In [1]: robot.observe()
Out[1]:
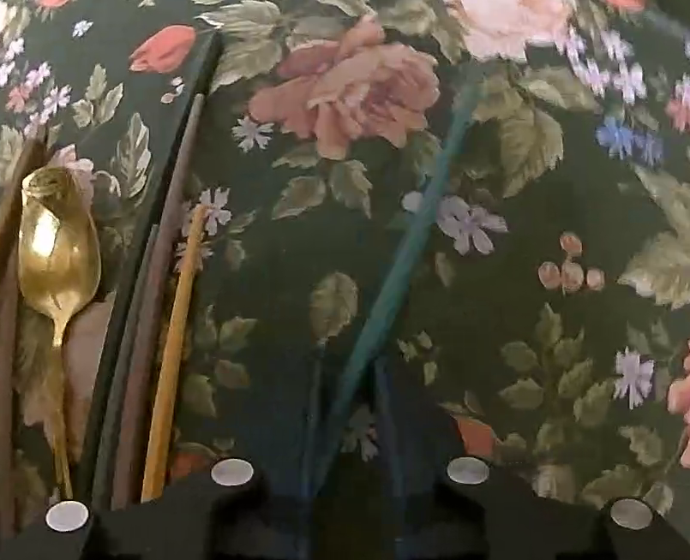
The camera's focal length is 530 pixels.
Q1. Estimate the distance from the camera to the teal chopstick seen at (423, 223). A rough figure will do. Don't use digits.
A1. fourteen centimetres

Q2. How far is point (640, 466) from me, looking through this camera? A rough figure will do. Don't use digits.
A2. twelve centimetres

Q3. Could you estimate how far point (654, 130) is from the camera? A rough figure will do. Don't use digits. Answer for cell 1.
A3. fifteen centimetres

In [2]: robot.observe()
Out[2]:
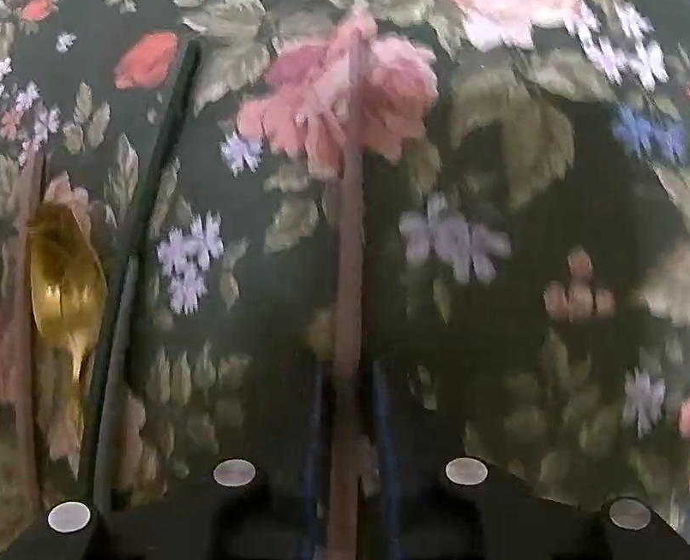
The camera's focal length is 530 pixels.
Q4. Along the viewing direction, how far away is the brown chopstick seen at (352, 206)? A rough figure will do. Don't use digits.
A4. fourteen centimetres

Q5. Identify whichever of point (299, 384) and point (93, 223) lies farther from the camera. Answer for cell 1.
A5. point (93, 223)

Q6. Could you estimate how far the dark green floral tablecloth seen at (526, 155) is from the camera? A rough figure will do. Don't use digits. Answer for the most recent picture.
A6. fourteen centimetres

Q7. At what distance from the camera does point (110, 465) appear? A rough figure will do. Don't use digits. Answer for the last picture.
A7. fourteen centimetres

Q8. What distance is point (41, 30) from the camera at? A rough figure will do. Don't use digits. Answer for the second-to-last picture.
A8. twenty centimetres

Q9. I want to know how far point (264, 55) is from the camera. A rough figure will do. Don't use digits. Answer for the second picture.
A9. seventeen centimetres

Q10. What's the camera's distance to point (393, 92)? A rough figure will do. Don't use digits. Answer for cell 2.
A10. fifteen centimetres

